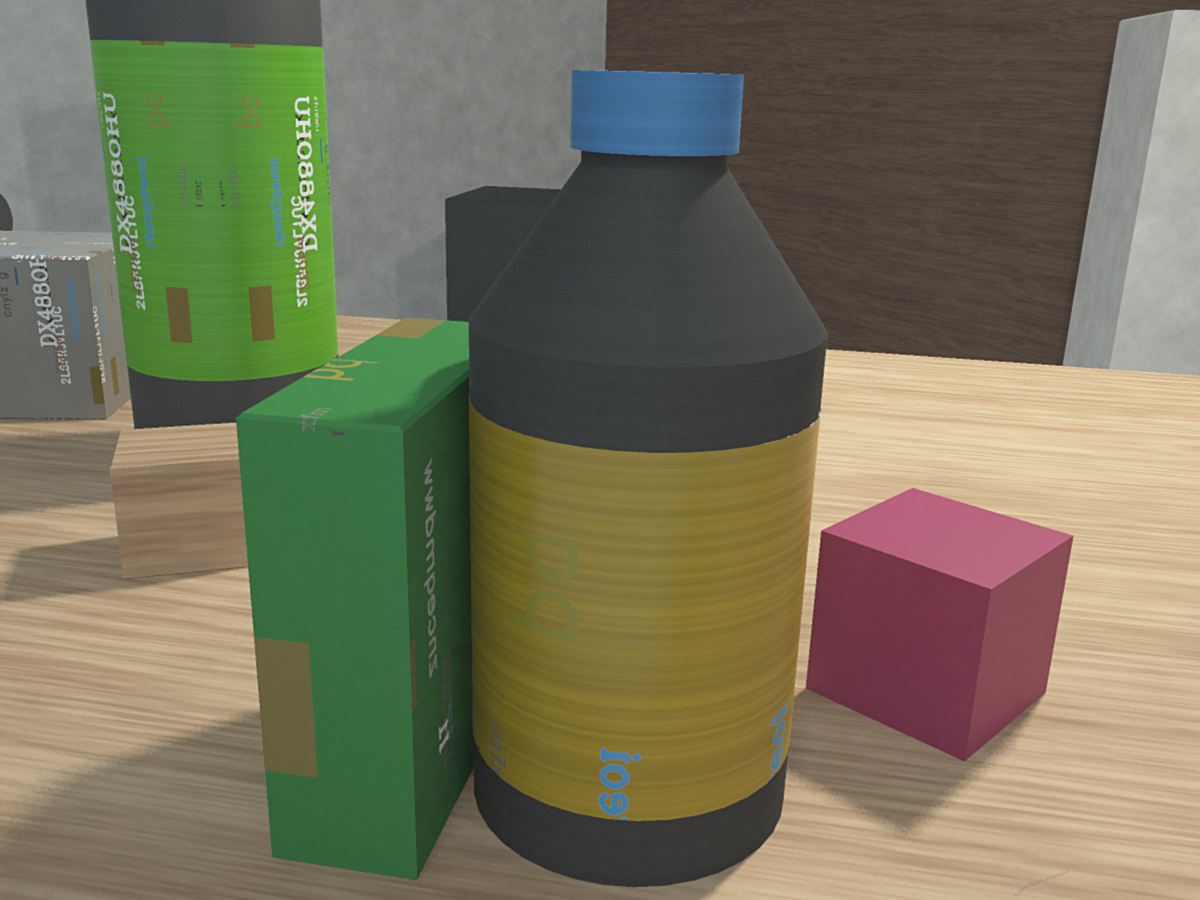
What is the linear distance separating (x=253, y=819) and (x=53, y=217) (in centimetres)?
299.8

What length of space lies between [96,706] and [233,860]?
0.072 metres

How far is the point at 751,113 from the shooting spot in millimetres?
3165

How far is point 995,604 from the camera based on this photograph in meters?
0.242

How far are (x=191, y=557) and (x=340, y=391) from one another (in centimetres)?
15.7

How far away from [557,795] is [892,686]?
0.307ft

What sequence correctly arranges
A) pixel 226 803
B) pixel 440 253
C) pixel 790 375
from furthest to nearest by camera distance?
pixel 440 253
pixel 226 803
pixel 790 375

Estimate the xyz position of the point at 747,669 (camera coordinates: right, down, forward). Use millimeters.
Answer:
(27, 40, 202)

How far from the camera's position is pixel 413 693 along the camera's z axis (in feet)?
0.649

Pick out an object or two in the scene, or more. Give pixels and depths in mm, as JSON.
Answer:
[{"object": "cube", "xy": [178, 500], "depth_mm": 325}, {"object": "bottle", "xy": [640, 500], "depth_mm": 185}]

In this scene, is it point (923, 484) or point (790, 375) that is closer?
point (790, 375)

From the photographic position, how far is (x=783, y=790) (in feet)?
0.754

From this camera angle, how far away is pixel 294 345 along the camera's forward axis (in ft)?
1.297

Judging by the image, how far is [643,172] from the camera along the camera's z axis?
18.7cm

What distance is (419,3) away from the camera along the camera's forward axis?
10.636 ft

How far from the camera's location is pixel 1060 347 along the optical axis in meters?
2.508

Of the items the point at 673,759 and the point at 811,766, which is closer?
the point at 673,759

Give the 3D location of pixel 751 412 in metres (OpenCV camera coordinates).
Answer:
(0.025, -0.006, 0.185)
